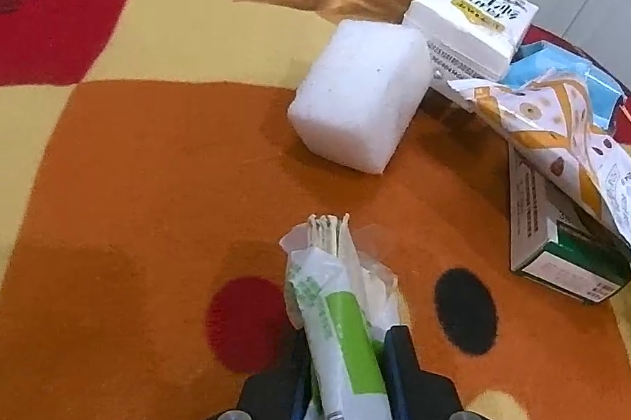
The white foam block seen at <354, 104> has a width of 0.045 m.
